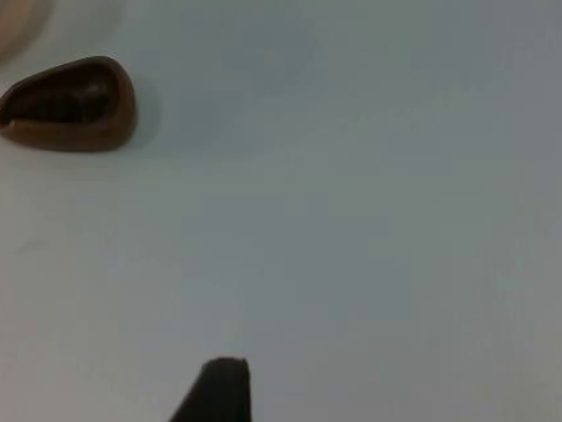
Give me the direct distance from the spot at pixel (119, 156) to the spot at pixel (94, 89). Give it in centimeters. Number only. 5.0
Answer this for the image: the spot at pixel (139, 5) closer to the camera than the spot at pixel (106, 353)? No.
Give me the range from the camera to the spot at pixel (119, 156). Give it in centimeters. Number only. 52.9
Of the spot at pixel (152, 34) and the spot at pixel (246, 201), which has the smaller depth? spot at pixel (246, 201)
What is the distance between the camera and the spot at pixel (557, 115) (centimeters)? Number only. 54.4
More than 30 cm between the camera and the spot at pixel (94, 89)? Yes.
